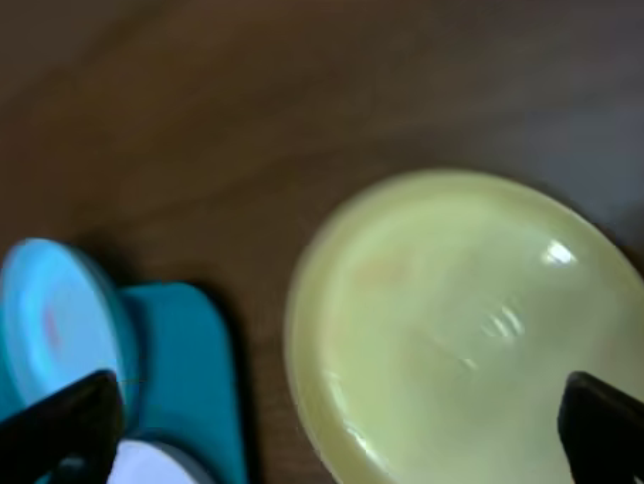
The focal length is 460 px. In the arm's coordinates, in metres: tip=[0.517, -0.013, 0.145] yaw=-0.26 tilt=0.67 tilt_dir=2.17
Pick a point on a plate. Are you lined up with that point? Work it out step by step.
Plate: at (478, 327)
Where the gripper would land, going straight down: (494, 300)
Gap right in the picture ≈ -0.008 m
Gap up in the picture ≈ -0.013 m
Picture right, in the arm's axes = (cos(yaw), sin(yaw)) = (cos(-0.26), sin(-0.26)) = (0.966, -0.257)
Picture up, in the arm's axes = (-sin(yaw), cos(yaw)) = (0.257, 0.966)
Move = gap right * picture right + gap up * picture up = -0.008 * (0.966, -0.257) + (-0.013) * (0.257, 0.966) = (-0.011, -0.011) m
New position = tip + move = (0.517, -0.013) + (-0.011, -0.011) = (0.506, -0.024) m
Length of the move = sqrt((-0.011)^2 + (-0.011)^2) = 0.016 m
Lined up (within 0.02 m)? 0.016 < 0.02, so yes
